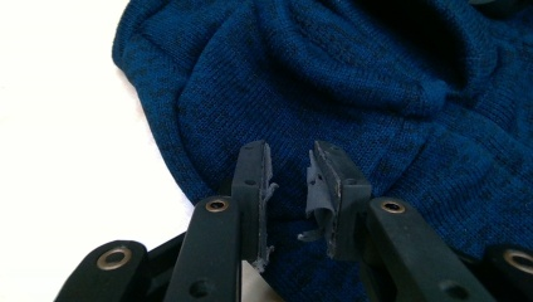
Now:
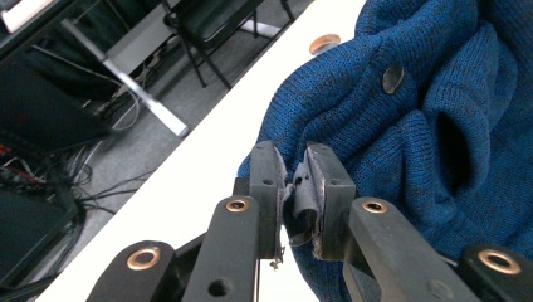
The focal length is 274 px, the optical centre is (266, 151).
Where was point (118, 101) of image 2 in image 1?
out of view
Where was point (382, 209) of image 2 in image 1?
on the gripper
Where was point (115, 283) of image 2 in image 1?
on the gripper
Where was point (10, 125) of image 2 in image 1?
out of view
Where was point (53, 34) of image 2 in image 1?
out of view
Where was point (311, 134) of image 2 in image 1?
moved
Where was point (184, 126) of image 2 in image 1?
out of view
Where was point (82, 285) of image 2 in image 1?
out of view
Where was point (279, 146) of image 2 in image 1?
moved
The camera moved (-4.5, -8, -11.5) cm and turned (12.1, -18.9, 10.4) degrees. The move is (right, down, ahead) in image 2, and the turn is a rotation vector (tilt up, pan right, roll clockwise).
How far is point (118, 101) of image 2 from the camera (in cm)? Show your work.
In image 1: out of view, so can't triangulate
Depth by eye ≈ 182.0 cm
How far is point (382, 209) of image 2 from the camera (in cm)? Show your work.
In image 1: it moves with the camera, so can't triangulate
Depth by eye ≈ 6.9 cm
